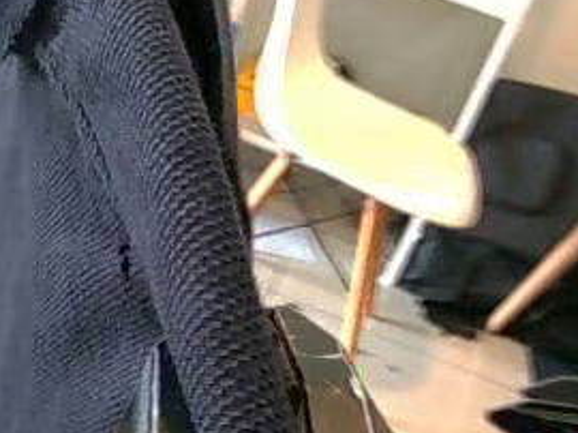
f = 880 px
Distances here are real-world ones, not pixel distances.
The vector from the point at (39, 219) to the point at (75, 382) has a length of 2.5 centimetres.
When the point at (215, 275) and the point at (133, 350) are compared by camera distance, the farther is the point at (133, 350).
The point at (48, 211) sits 11.6 centimetres from the camera.
The scene depth at the point at (354, 389) is 8.2 centimetres.
The Euclidean distance from the point at (48, 211) to the point at (202, 316) measures 5.0 centimetres.
